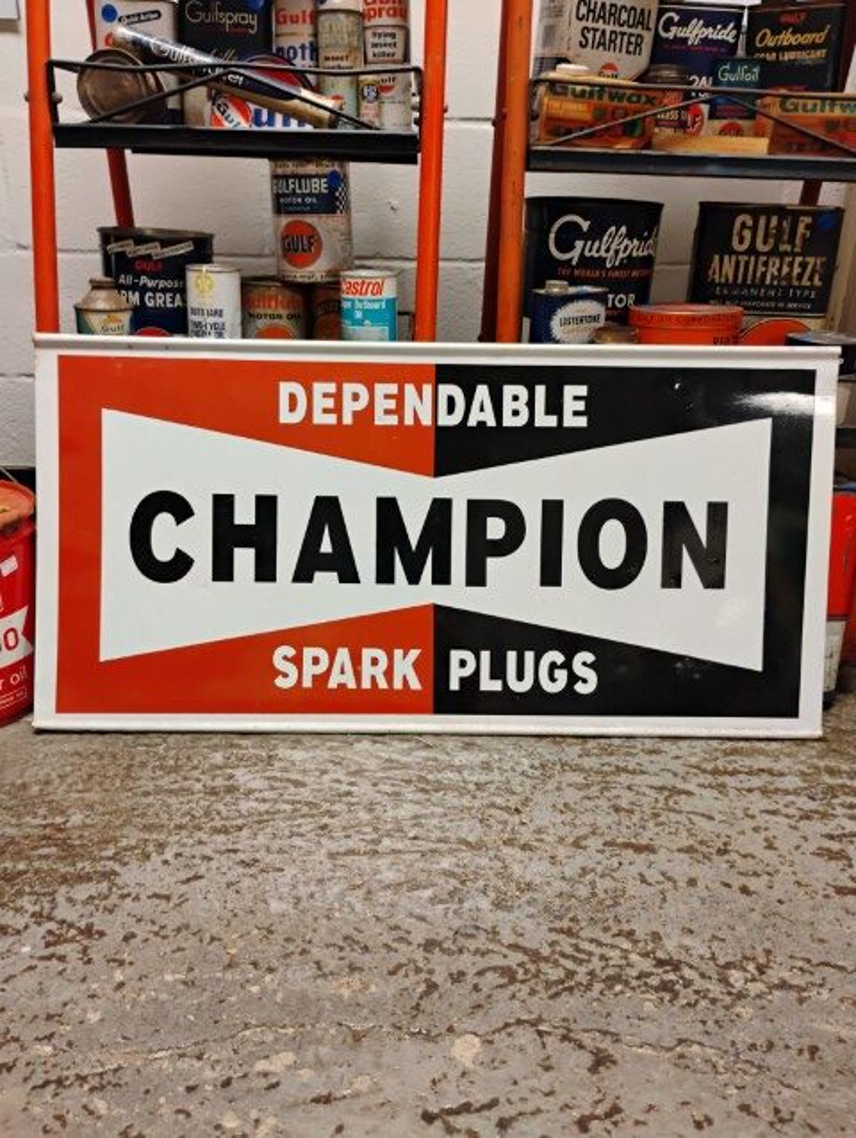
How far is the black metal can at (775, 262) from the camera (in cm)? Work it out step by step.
Edge pixels: (690, 259), (837, 259)
Physical size ≈ 19.7 cm
Apparent size = 837 − 690 = 147 px
Focal length ≈ 920 px
Distance = focal length × physical size / apparent size = 920 × 19.7 / 147 = 123.3 cm
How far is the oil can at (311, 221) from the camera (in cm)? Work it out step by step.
Edge pixels: (308, 161), (315, 282)
Physical size ≈ 15.4 cm
Apparent size = √((315 − 308)² + (282 − 161)²) = 121 px
Distance = focal length × physical size / apparent size = 920 × 15.4 / 121 = 117.1 cm
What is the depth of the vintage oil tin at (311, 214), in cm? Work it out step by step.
Edge pixels: (308, 161), (315, 282)
Physical size ≈ 15.4 cm
Apparent size = √((315 − 308)² + (282 − 161)²) = 121 px
Distance = focal length × physical size / apparent size = 920 × 15.4 / 121 = 117.1 cm
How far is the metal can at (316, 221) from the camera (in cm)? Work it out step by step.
Edge pixels: (310, 161), (317, 282)
Physical size ≈ 15.4 cm
Apparent size = √((317 − 310)² + (282 − 161)²) = 121 px
Distance = focal length × physical size / apparent size = 920 × 15.4 / 121 = 117.1 cm
